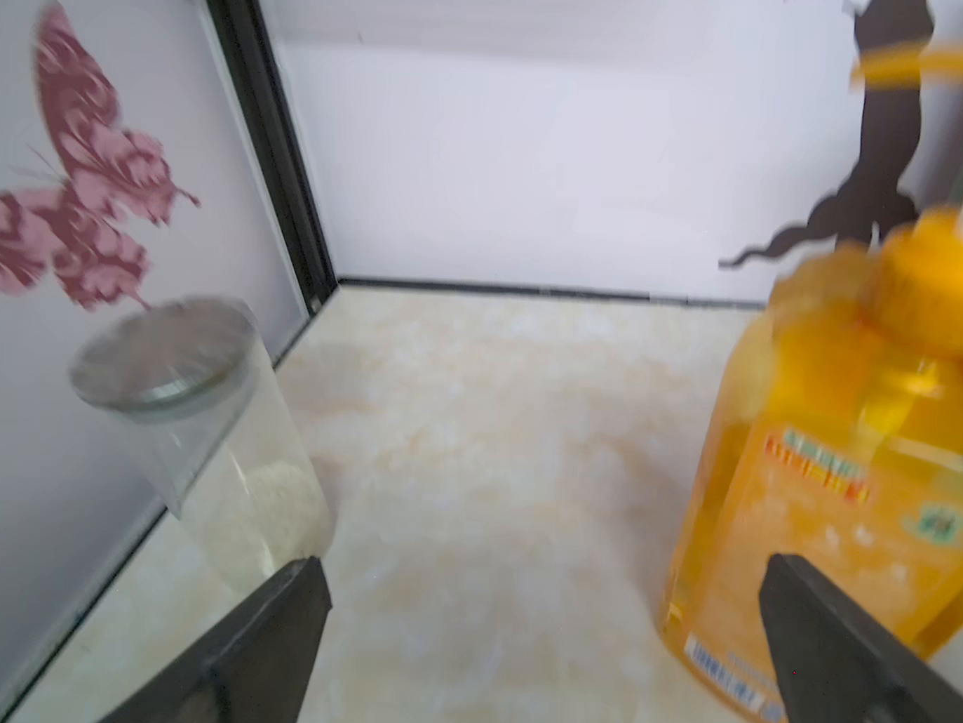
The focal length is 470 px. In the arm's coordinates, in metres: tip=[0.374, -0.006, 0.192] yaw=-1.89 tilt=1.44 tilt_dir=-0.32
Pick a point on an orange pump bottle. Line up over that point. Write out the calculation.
Orange pump bottle: pixel (881, 441)
Spot straight below the gripper: below the picture
Offset right in the picture ≈ 0.093 m
Offset up in the picture ≈ 0.038 m
Picture right, in the arm's axes = (cos(yaw), sin(yaw)) = (cos(-1.89), sin(-1.89)) = (-0.314, -0.949)
Picture up, in the arm's axes = (-sin(yaw), cos(yaw)) = (0.949, -0.314)
Move = offset right * picture right + offset up * picture up = 0.093 * (-0.314, -0.949) + 0.038 * (0.949, -0.314) = (0.007, -0.100) m
Goal = tip + move = (0.374, -0.006) + (0.007, -0.100) = (0.381, -0.106) m
Distance to move = sqrt(0.007^2 + (-0.100)^2) = 0.100 m
Lined up before the move (within 0.02 m)? 0.100 >= 0.02, so no
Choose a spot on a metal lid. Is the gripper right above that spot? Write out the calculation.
Metal lid: pixel (167, 354)
Spot straight below the gripper: below the picture
Offset right in the picture ≈ -0.157 m
Offset up in the picture ≈ 0.106 m
Picture right, in the arm's axes = (cos(yaw), sin(yaw)) = (cos(-1.89), sin(-1.89)) = (-0.314, -0.949)
Picture up, in the arm's axes = (-sin(yaw), cos(yaw)) = (0.949, -0.314)
Move = offset right * picture right + offset up * picture up = -0.157 * (-0.314, -0.949) + 0.106 * (0.949, -0.314) = (0.150, 0.116) m
Goal = tip + move = (0.374, -0.006) + (0.150, 0.116) = (0.524, 0.110) m
Distance to move = sqrt(0.150^2 + 0.116^2) = 0.190 m
Lined up (within 0.02 m)? 0.190 >= 0.02, so no
